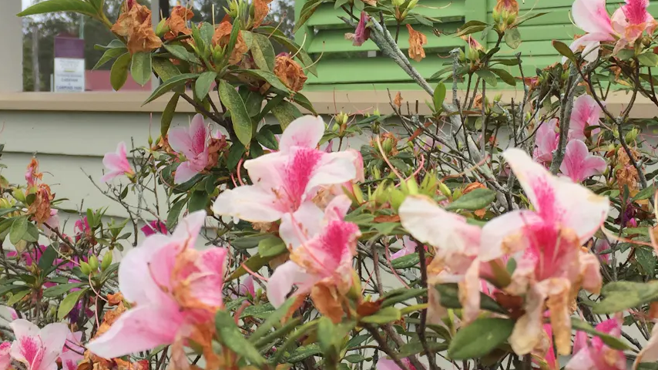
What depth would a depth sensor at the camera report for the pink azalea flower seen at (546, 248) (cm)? 37.2 centimetres
